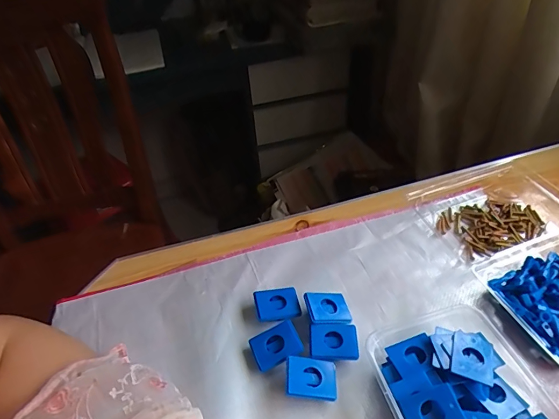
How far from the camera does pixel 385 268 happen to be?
0.444 meters

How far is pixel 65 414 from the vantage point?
27.6 cm

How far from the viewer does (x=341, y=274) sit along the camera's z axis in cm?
44.4

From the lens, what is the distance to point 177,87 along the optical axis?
1.173 m

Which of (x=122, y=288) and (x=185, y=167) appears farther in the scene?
(x=185, y=167)

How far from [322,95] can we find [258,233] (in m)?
0.818

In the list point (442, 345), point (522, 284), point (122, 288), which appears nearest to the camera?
point (442, 345)

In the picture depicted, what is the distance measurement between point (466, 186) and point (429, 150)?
0.400 metres

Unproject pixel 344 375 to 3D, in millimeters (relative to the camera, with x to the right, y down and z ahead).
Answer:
(58, 148, 357)

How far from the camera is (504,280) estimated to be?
1.332 feet

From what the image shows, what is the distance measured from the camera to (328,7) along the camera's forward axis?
0.984m

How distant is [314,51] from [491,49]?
46.3 centimetres

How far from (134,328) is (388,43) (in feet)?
3.379

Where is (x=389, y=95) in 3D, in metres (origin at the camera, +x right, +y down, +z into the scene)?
(0.335, -0.348, 1.221)

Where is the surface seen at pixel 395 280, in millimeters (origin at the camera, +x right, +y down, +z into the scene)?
(125, 77, 433)

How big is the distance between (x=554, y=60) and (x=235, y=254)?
1.958 feet

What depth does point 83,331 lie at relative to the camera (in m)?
0.401

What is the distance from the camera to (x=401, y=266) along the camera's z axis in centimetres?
44.6

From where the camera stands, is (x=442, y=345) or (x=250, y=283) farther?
(x=250, y=283)

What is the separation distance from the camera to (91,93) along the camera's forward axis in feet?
3.291

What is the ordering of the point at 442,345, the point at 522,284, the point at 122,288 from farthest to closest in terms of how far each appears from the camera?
the point at 122,288
the point at 522,284
the point at 442,345

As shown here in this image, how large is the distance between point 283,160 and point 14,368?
1.087 m

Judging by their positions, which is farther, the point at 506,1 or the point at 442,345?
the point at 506,1
